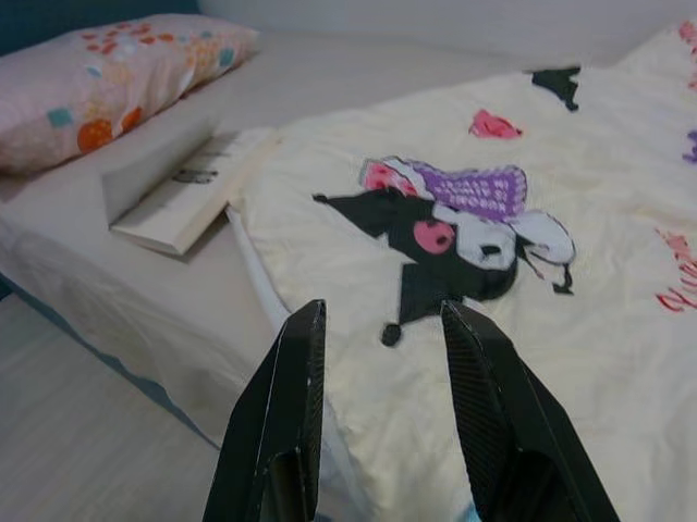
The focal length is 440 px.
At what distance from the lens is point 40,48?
858 mm

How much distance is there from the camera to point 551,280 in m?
0.413

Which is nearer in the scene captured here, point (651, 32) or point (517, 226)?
point (517, 226)

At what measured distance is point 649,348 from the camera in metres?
0.361

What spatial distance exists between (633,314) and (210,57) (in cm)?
90.1

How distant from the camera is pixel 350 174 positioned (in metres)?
0.503

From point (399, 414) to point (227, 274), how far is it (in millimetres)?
252

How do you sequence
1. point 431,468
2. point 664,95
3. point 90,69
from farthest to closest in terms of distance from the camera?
point 90,69
point 664,95
point 431,468

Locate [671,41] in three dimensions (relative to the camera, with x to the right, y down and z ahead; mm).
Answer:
(519, -350, 733)

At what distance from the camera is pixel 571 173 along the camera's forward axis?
52.7cm

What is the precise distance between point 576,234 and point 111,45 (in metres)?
0.876

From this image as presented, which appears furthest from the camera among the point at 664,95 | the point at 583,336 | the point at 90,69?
the point at 90,69

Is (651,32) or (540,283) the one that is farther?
(651,32)

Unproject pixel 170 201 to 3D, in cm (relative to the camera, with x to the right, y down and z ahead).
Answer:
(-21.4, -6.7, 53.6)

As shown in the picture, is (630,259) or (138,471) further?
(138,471)

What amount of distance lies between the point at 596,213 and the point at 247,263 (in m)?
0.368

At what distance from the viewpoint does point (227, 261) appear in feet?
1.637

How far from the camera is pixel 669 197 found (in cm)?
50.8

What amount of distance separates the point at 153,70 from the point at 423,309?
30.12 inches

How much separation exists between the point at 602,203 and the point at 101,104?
79.4 cm

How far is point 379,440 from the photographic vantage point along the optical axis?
31.5 cm

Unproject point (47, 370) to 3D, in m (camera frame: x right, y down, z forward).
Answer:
(-0.649, 0.241, 0.965)

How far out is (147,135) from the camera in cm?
80.6
